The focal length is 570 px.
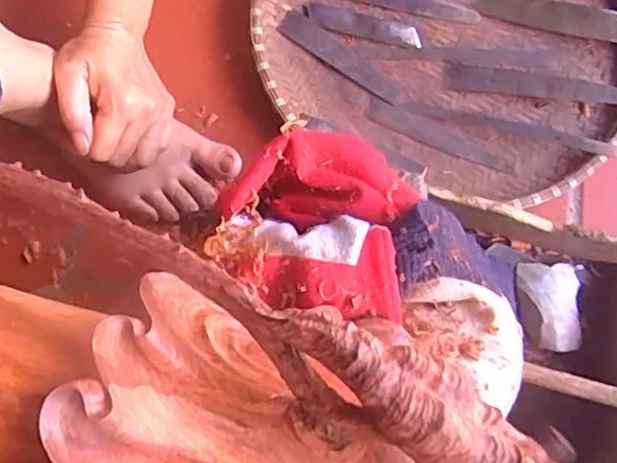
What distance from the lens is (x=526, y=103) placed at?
19.63 inches

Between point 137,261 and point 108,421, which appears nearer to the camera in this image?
point 108,421

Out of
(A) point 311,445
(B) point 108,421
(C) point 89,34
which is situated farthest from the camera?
(C) point 89,34

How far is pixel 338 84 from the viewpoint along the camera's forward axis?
1.627 ft

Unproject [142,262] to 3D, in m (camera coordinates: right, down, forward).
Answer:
(-0.139, 0.024, 0.478)

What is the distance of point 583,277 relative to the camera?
42.8 centimetres

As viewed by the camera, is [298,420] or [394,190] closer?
[298,420]

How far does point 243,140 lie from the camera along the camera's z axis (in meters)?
0.492

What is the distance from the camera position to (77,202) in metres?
0.219

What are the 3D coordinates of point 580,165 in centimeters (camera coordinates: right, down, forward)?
(22.6, -5.7, 48.3)

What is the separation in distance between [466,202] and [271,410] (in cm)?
22.6

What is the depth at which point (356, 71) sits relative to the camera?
1.639 ft

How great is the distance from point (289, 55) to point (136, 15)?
0.138m

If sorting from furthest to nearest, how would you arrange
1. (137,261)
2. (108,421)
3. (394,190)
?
(137,261)
(394,190)
(108,421)

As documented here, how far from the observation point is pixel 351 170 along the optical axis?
337 millimetres

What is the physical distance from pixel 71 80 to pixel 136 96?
0.149 ft

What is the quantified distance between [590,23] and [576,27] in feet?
0.042

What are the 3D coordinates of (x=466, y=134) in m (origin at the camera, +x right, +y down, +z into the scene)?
(0.137, -0.087, 0.498)

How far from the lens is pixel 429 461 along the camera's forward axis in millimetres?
167

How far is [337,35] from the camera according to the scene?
1.640 feet

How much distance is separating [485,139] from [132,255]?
0.317 m

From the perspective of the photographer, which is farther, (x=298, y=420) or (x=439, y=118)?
(x=439, y=118)

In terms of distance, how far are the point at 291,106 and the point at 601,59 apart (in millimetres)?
283
